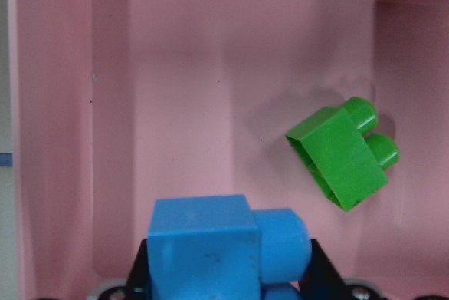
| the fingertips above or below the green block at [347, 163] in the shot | Below. |
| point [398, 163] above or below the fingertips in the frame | Above. |
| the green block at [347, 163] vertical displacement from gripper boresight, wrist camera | 2 cm up. |
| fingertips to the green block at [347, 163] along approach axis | 9 cm. |
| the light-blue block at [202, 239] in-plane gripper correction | 1 cm to the left, 2 cm up. |
